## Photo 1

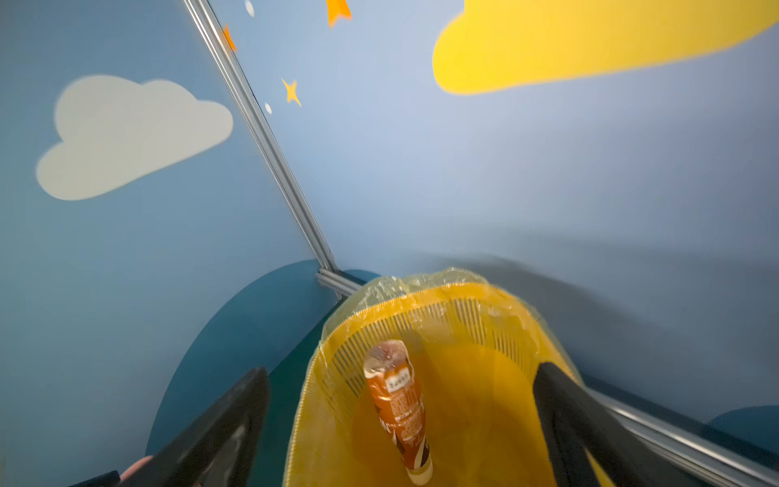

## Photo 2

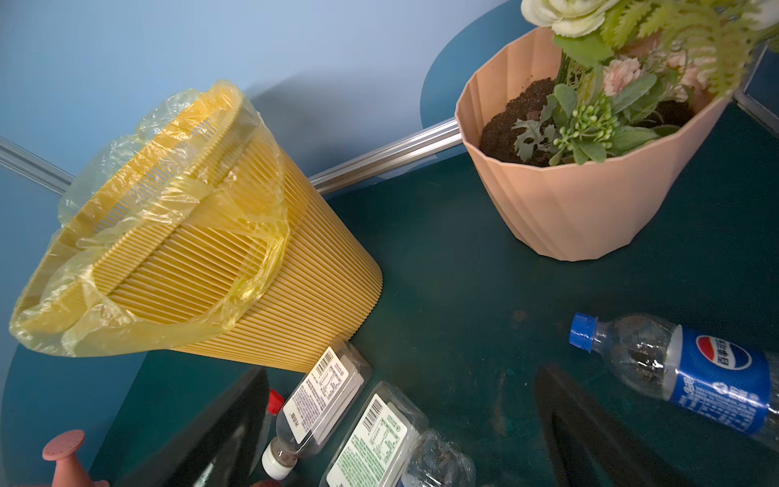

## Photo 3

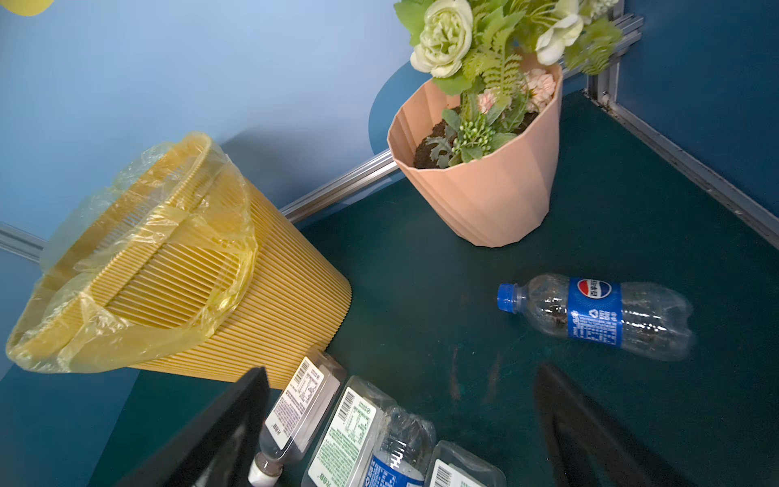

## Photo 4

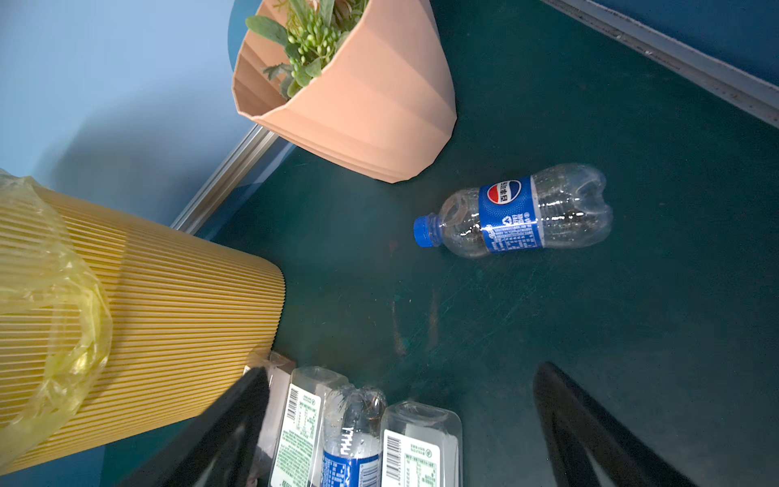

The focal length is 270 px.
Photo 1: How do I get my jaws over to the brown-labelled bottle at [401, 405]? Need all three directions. Right 1.2 centimetres / down 21.2 centimetres / forward 11.9 centimetres
